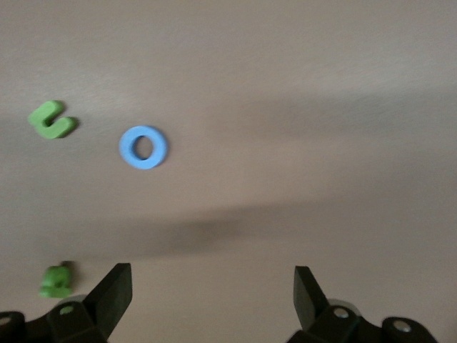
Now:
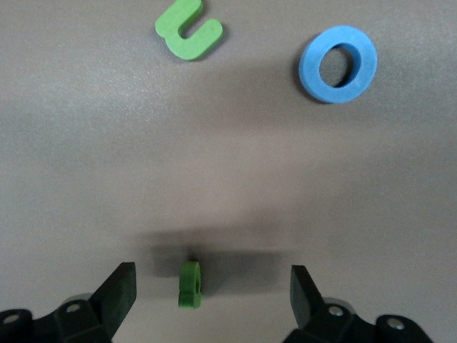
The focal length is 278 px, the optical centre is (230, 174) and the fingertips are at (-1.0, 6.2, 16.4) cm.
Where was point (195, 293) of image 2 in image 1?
[52, 288]
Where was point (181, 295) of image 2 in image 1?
[42, 289]
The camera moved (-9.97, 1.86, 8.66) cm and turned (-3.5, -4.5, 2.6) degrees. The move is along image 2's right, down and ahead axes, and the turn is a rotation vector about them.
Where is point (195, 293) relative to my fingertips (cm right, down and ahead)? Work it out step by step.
In image 1: (52, 288)
Lens distortion: small
Without the rotation = (52, 288) rotated by (3.5, 4.5, -2.6) degrees = (89, 271)
Disparity in x = 89 - 195 = -106 px
Pixels from centre = 89 - 230 = -141 px
Depth = (focal length × move right - pixels from centre × move ahead) / disparity = (278 × (-9.97) - (-141) × 8.66) / (-106) = (-2771.66 - (-1221.06)) / (-106) = -1550.6 / (-106) = 14.6 cm
Right of the camera = (x - centre x) × depth / focal length = (195 - 230) × 14.6 / 278 = -1.8 cm
Down from the camera = (y - centre y) × depth / focal length = (293 - 174) × 14.6 / 278 = 6.2 cm
Offset = (right, down, depth) - fingertips = (-1.8, 6.2, 14.6) - (-1.0, 6.2, 16.4) = (-0.8, 0.0, -1.8) cm
Between the fingers? yes
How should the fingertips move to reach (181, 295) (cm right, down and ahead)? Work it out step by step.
In image 1: (42, 289)
Lens distortion: small
Without the rotation = (42, 289) rotated by (3.5, 4.5, -2.6) degrees = (81, 272)
Disparity in x = 81 - 181 = -100 px
Pixels from centre = 81 - 230 = -149 px
Depth = (focal length × move right - pixels from centre × move ahead) / disparity = (278 × (-9.97) - (-149) × 8.66) / (-100) = (-2771.66 - (-1290.34)) / (-100) = -1481.32 / (-100) = 14.8 cm
Right of the camera = (x - centre x) × depth / focal length = (181 - 230) × 14.8 / 278 = -2.6 cm
Down from the camera = (y - centre y) × depth / focal length = (295 - 174) × 14.8 / 278 = 6.4 cm
Offset = (right, down, depth) - fingertips = (-2.6, 6.4, 14.8) - (-1.0, 6.2, 16.4) = (-1.6, 0.2, -1.6) cm
Between the fingers? yes
